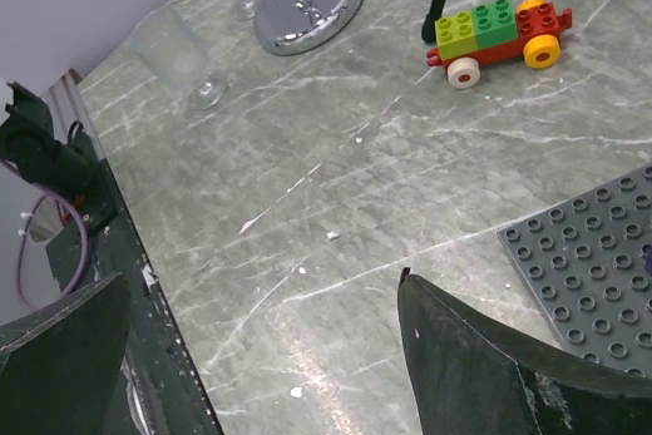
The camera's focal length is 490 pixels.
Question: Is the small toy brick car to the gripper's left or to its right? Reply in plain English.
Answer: Looks like right.

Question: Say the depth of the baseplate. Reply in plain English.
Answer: 32.5 centimeters, roughly.

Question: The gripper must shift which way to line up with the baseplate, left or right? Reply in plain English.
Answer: Right, that's it.

